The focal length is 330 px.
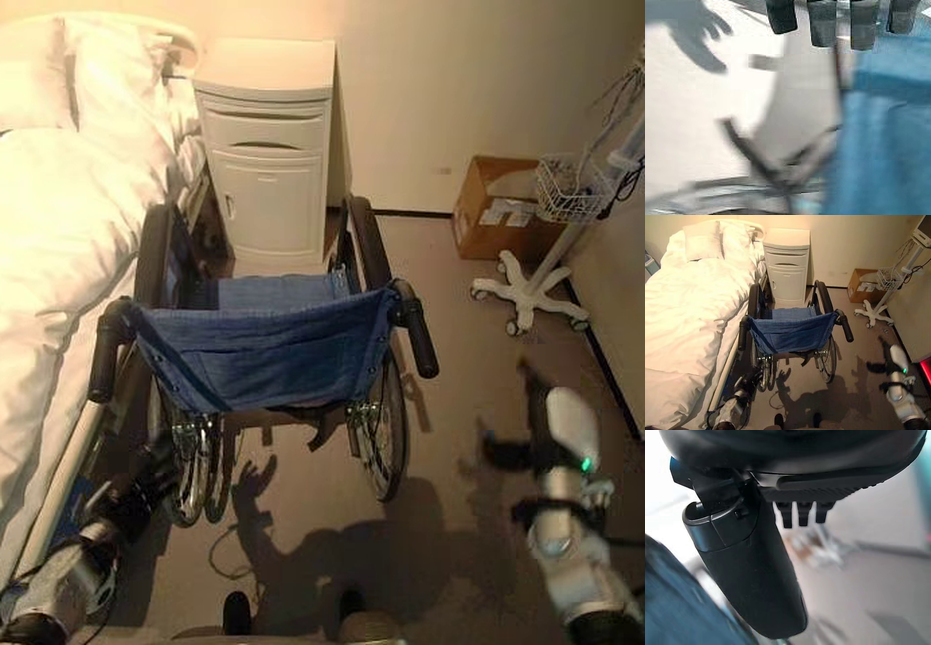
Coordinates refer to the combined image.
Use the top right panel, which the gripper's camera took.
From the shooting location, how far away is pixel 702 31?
0.635 meters

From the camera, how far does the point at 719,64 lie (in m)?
0.670

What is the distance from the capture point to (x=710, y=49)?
653 millimetres

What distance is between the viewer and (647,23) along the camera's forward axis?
589 mm

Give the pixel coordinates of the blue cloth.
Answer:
(924, 193)

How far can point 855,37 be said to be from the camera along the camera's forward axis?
195 mm
